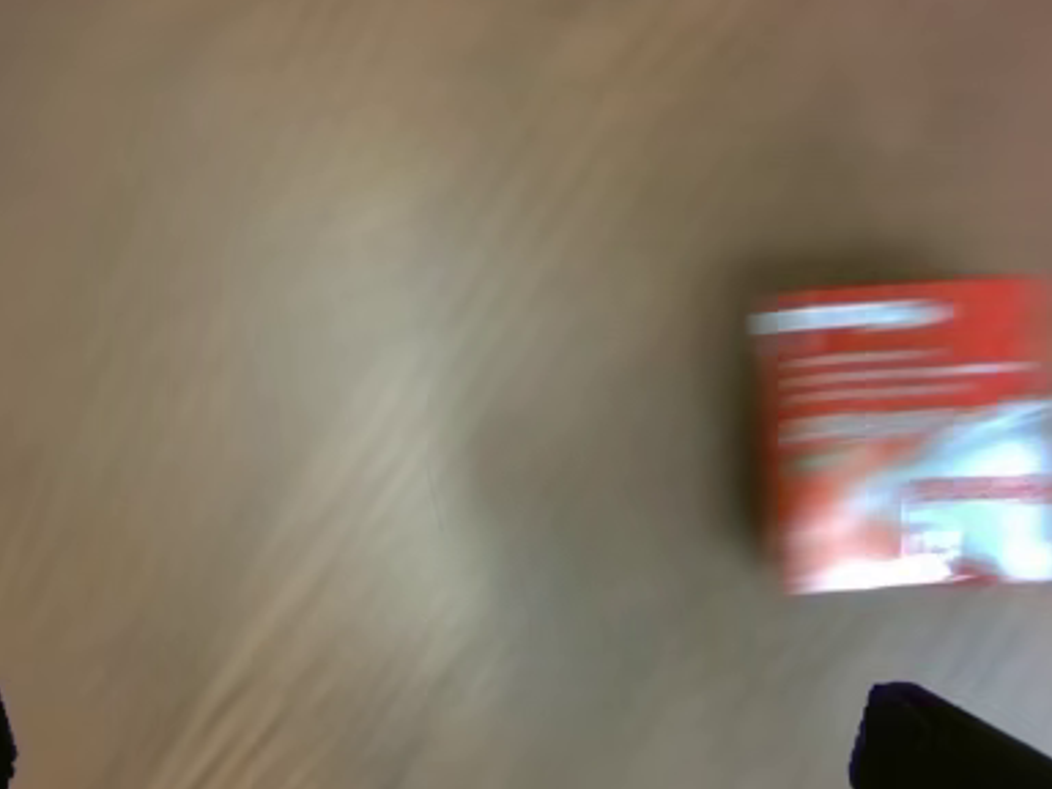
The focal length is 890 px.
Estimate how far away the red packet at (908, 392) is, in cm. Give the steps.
True span ≈ 8.4 cm
Opposite edges: (902, 287), (921, 582)
Span in pixels = √((921 − 902)² + (582 − 287)²) = 296 px
Depth = focal length × true span / span in pixels = 890 × 8.4 / 296 = 25.3 cm
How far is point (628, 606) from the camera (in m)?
0.294
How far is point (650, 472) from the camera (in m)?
0.290
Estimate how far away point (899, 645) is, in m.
0.281
